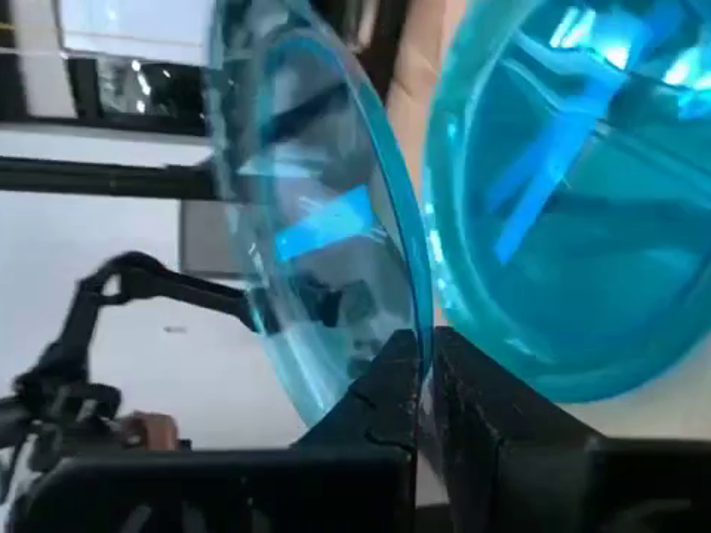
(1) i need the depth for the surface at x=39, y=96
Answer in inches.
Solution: 127.5 inches.
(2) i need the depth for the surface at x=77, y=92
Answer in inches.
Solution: 128.0 inches.
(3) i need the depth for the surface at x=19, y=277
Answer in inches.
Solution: 106.4 inches.
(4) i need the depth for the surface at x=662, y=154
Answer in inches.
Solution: 5.2 inches.
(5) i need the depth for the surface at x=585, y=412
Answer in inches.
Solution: 6.7 inches.
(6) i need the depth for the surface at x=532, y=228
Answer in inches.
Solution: 7.2 inches.
